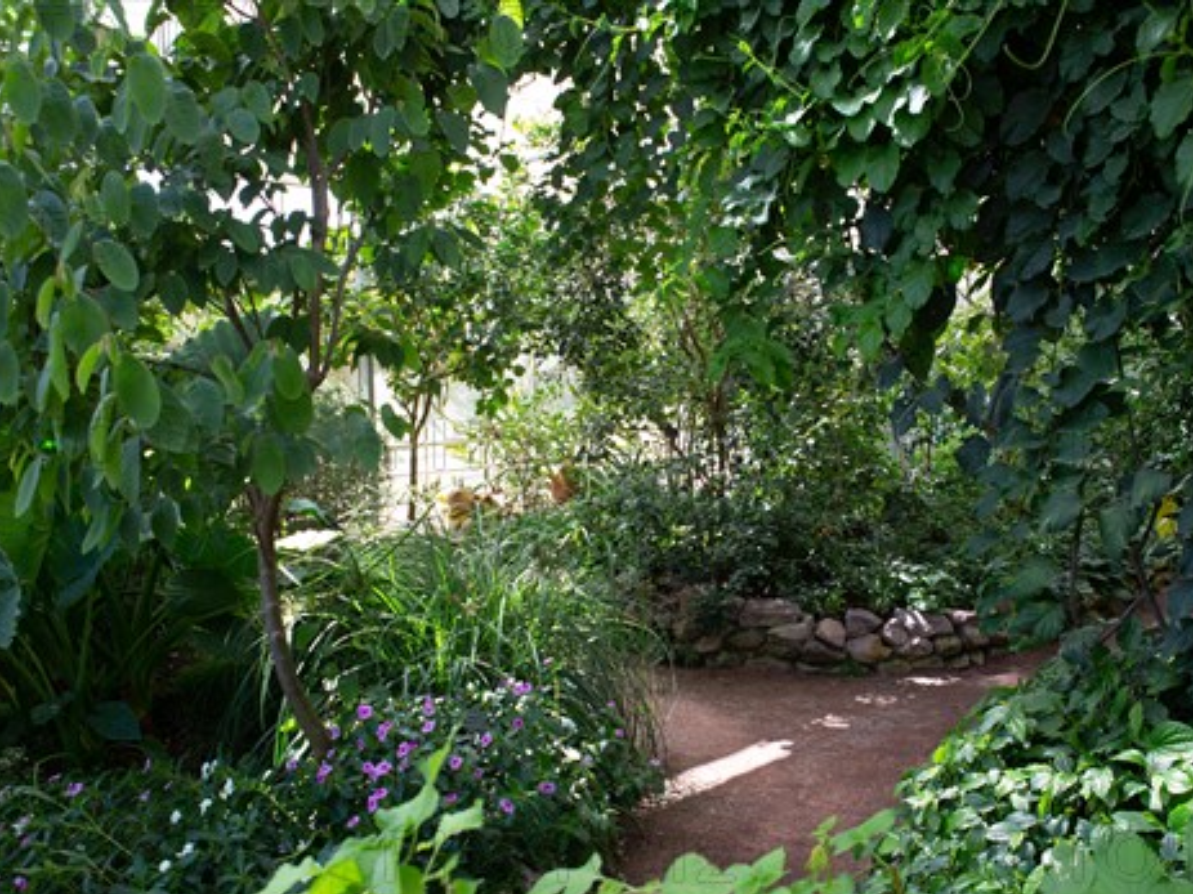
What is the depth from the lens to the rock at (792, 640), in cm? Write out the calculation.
Edge pixels: (765, 644), (812, 635)
Physical size parallel to the image plane ≈ 24.1 cm
Apparent size = sqrt((812 - 765)^2 + (644 - 635)^2) = 48 px
Focal length ≈ 1180 px
Distance = focal length * physical size / apparent size = 1180 * 24.1 / 48 = 592.5 cm
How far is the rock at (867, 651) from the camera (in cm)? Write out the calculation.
Edge pixels: (845, 649), (890, 649)
Physical size parallel to the image plane ≈ 22.1 cm
Apparent size = 890 - 845 = 45 px
Distance = focal length * physical size / apparent size = 1180 * 22.1 / 45 = 579.5 cm
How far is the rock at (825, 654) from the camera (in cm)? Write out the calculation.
Edge pixels: (803, 647), (841, 663)
Physical size parallel to the image plane ≈ 20.2 cm
Apparent size = sqrt((841 - 803)^2 + (663 - 647)^2) = 41 px
Distance = focal length * physical size / apparent size = 1180 * 20.2 / 41 = 581.4 cm
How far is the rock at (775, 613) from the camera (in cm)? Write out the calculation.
Edge pixels: (738, 613), (804, 613)
Physical size parallel to the image plane ≈ 33.6 cm
Apparent size = 804 - 738 = 66 px
Distance = focal length * physical size / apparent size = 1180 * 33.6 / 66 = 600.7 cm
